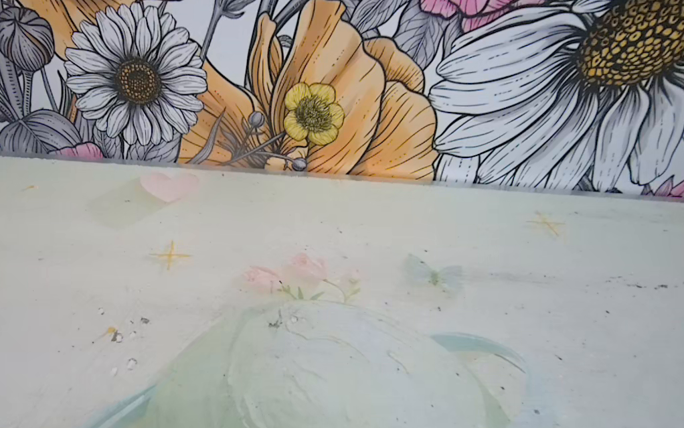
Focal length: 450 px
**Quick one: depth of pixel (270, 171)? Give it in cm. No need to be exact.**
Looks like 48 cm.

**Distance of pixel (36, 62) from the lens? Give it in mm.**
It's about 378 mm away.

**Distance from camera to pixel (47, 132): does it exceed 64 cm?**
No.

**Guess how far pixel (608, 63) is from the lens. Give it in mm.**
The depth is 484 mm.

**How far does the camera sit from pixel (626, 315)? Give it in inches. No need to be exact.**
That's 14 in.

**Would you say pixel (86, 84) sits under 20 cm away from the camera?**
No.

